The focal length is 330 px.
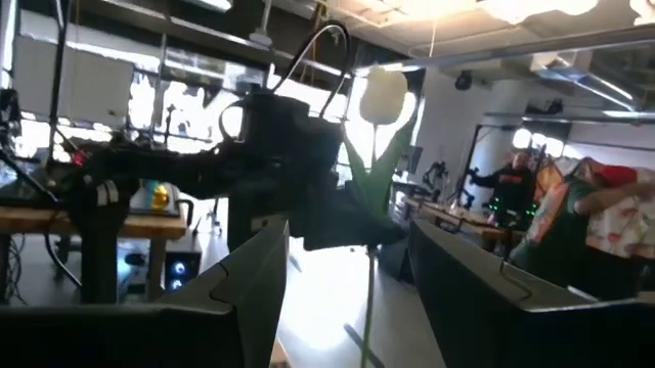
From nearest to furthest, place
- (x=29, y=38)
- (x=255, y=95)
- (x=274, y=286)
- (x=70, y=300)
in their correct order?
1. (x=274, y=286)
2. (x=255, y=95)
3. (x=70, y=300)
4. (x=29, y=38)

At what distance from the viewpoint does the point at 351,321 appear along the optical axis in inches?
102.63

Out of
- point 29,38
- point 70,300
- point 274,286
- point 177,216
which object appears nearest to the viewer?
point 274,286

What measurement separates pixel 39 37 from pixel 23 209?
3114 mm

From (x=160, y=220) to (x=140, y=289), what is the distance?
690 mm

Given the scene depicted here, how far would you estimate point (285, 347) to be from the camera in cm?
215.1

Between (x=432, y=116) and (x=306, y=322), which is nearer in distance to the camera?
(x=306, y=322)

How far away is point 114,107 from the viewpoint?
400.1 cm

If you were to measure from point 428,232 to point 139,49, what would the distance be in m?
4.909

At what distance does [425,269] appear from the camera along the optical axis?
0.093 m

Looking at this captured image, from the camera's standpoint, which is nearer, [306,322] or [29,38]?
[306,322]

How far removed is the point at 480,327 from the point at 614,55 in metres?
5.255

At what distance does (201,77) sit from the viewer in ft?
14.249

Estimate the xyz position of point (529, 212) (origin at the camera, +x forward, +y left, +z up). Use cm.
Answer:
(332.9, -205.4, -31.8)

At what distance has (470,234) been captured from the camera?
3.214m

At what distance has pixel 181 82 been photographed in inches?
168.62

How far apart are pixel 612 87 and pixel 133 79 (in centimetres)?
588.3

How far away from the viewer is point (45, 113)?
3.460 metres

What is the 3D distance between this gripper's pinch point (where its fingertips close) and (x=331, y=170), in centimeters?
21.2

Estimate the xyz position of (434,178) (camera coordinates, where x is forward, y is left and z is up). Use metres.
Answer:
(4.188, -1.365, 0.029)

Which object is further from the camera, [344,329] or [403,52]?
[403,52]

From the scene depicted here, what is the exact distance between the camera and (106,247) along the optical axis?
50.5cm

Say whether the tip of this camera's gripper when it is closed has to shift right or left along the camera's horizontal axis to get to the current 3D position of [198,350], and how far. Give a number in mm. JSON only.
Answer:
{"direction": "left", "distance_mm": 28}

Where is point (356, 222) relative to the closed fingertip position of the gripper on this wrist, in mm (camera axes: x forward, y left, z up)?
(158, -14, -15)

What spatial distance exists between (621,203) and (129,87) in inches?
235.22

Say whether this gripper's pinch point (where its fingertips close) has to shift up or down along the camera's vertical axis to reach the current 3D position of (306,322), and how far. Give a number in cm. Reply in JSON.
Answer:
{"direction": "down", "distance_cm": 104.0}

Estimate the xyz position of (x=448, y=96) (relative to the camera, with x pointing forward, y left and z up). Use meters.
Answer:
(5.050, -1.869, 1.283)
